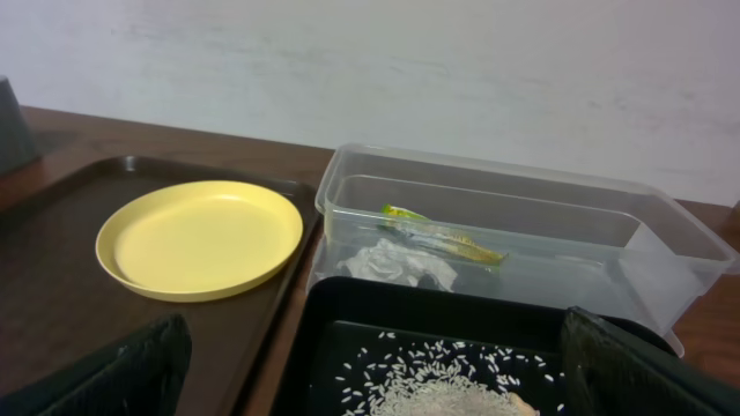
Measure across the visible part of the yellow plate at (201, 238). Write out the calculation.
Physical size ≈ 18.0 cm
Edges: (97, 241), (298, 241)
Apparent size = 298 − 97 = 201 px
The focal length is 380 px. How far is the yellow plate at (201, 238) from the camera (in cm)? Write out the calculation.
Depth = focal length × physical size / apparent size = 380 × 18.0 / 201 = 34.0 cm
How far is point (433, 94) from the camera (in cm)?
55.2
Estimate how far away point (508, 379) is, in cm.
27.8
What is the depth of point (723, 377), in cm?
30.7
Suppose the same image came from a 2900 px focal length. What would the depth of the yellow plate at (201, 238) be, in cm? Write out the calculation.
Depth = focal length × physical size / apparent size = 2900 × 18.0 / 201 = 259.7 cm
